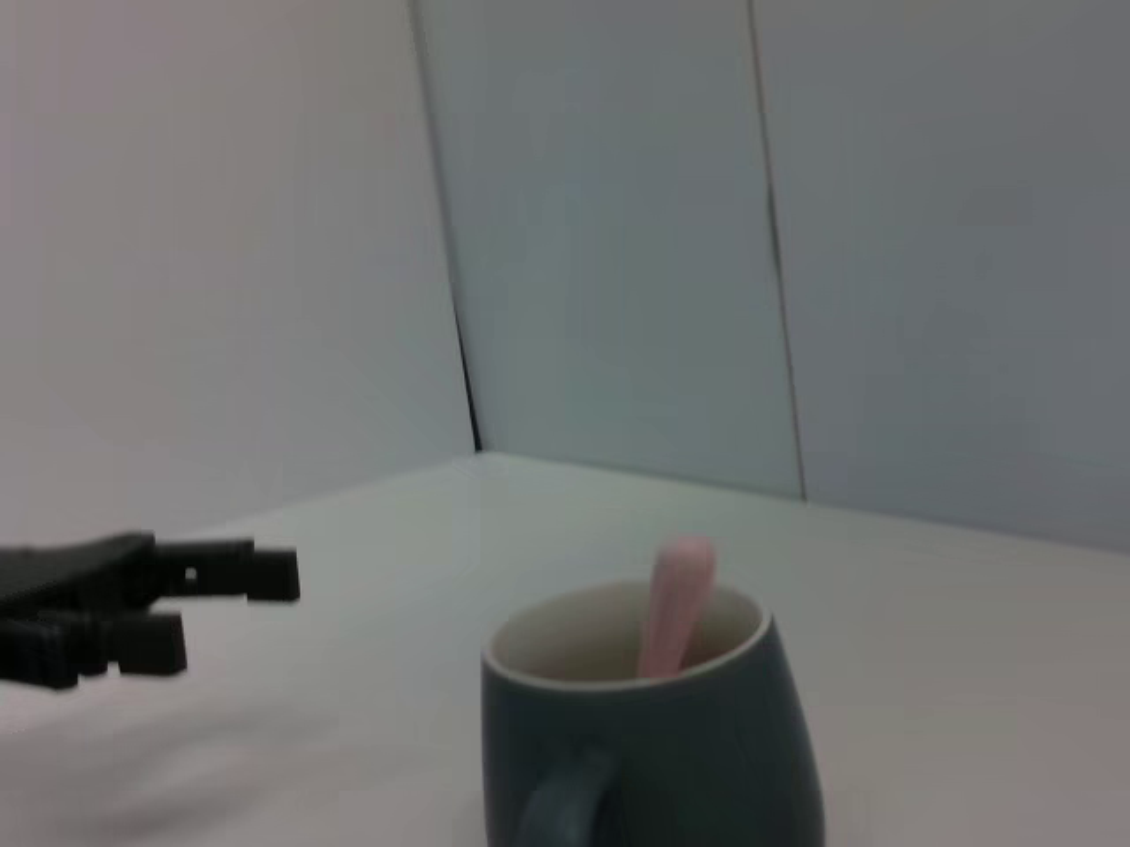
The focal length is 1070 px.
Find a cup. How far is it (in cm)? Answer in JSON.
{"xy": [602, 757], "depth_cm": 25.2}
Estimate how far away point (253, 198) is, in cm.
84.8
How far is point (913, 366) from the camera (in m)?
0.609
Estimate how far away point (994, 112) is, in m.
0.537
